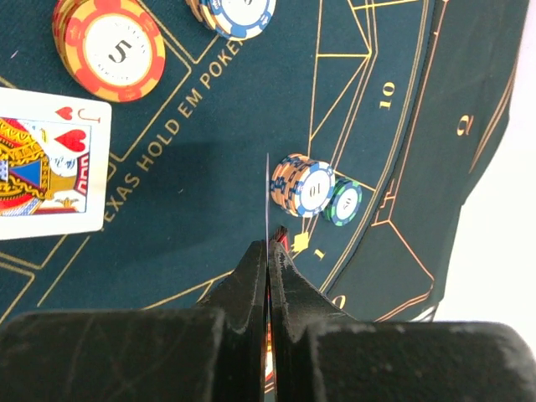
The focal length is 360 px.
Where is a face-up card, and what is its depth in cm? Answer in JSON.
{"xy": [9, 146], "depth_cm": 14.6}
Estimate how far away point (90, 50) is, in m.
0.139
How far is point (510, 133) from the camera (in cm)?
50.9
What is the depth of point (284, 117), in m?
0.240
